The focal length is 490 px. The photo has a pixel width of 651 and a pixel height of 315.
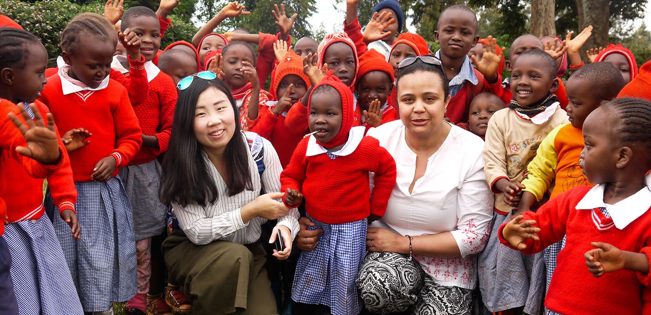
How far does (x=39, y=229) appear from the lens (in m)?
2.67

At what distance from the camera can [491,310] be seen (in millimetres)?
3113

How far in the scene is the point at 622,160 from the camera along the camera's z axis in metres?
2.12

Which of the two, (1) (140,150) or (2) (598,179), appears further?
(1) (140,150)

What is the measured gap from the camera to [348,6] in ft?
16.1

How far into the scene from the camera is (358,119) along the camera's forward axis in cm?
405

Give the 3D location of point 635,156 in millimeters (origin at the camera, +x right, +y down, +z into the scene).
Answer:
(1337, -5, 2123)

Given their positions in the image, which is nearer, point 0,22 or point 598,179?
point 598,179

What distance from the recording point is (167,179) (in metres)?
3.17

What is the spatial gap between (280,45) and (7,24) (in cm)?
251

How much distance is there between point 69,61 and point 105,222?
3.35 feet

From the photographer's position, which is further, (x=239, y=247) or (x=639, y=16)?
(x=639, y=16)

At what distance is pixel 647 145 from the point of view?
2119mm

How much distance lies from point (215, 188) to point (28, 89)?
1.17 m

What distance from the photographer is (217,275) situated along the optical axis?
296cm

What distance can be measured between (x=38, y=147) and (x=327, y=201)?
1.57 metres

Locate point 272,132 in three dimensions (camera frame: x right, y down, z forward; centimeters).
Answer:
(-46, -21, 429)

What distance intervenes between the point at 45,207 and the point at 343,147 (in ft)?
6.13

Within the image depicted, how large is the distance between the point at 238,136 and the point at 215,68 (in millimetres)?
1252

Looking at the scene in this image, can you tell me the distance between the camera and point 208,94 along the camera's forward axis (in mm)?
3129

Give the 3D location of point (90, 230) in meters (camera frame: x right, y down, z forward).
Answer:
(-1.47, 0.46, 3.07)

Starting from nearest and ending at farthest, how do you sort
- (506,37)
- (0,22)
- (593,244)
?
(593,244) → (0,22) → (506,37)

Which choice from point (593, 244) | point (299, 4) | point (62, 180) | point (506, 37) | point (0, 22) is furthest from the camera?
point (299, 4)
